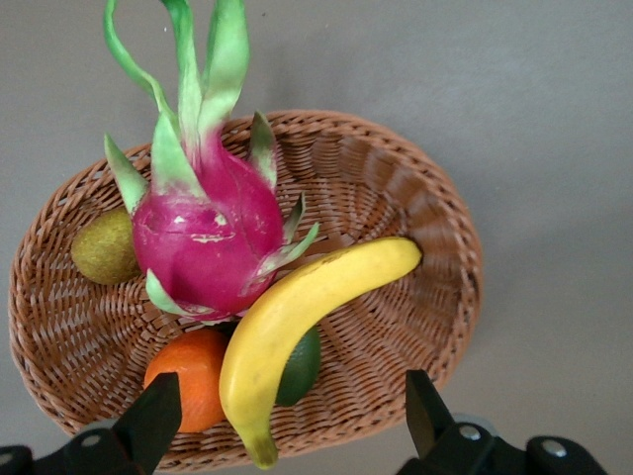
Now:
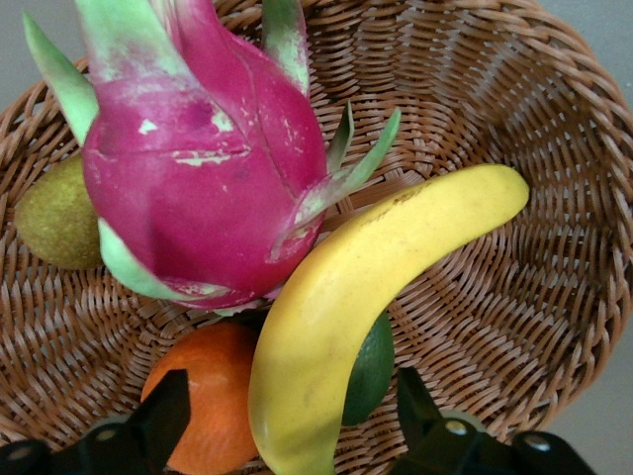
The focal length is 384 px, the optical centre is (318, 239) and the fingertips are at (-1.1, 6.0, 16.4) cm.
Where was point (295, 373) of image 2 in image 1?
[249, 364]
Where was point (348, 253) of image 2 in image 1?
[289, 294]
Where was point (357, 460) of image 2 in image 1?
[289, 430]
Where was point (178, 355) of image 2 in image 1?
[173, 349]
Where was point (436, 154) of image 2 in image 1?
[364, 224]
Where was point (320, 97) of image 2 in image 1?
[288, 177]
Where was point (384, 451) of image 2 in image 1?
[308, 425]
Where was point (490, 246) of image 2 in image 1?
[396, 290]
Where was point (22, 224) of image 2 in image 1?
[77, 253]
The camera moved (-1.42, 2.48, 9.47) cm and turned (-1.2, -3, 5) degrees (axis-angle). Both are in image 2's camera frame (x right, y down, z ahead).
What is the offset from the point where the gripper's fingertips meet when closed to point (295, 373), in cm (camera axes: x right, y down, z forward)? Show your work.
In image 1: (249, 364)
Lens distortion: small
Corrected for the turn = (249, 364) rotated by (1.2, 3, -5) degrees = (281, 359)
Disparity in x = 281 - 295 = -14 px
Pixels from centre = 281 - 318 = -37 px
Depth = (focal length * move right - pixels from centre * move ahead) / disparity = (384 * (-1.42) - (-37) * 9.47) / (-14) = (-545.28 - (-350.39)) / (-14) = -194.89 / (-14) = 13.9 cm
Right of the camera = (x - centre x) * depth / focal length = (295 - 318) * 13.9 / 384 = -0.8 cm
Down from the camera = (y - centre y) * depth / focal length = (373 - 239) * 13.9 / 384 = 4.9 cm
Offset = (right, down, depth) - fingertips = (-0.8, 4.9, 13.9) - (-1.1, 6.0, 16.4) = (0.3, -1.1, -2.5) cm
Between the fingers? maybe
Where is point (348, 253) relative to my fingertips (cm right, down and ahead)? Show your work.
In image 1: (289, 294)
Lens distortion: small
Corrected for the turn = (289, 294) rotated by (1.2, 3, -5) degrees = (314, 287)
Disparity in x = 314 - 348 = -34 px
Pixels from centre = 314 - 318 = -4 px
Depth = (focal length * move right - pixels from centre * move ahead) / disparity = (384 * (-1.42) - (-4) * 9.47) / (-34) = (-545.28 - (-37.88)) / (-34) = -507.4 / (-34) = 14.9 cm
Right of the camera = (x - centre x) * depth / focal length = (348 - 318) * 14.9 / 384 = 1.2 cm
Down from the camera = (y - centre y) * depth / focal length = (253 - 239) * 14.9 / 384 = 0.5 cm
Offset = (right, down, depth) - fingertips = (1.2, 0.5, 14.9) - (-1.1, 6.0, 16.4) = (2.3, -5.5, -1.5) cm
Between the fingers? no
